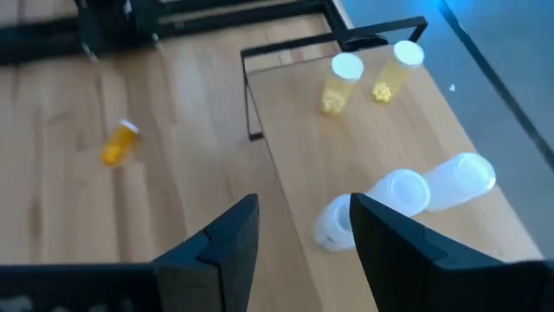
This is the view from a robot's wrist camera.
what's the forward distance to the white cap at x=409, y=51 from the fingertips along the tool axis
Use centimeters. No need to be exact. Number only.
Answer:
16
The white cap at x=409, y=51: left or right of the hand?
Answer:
right
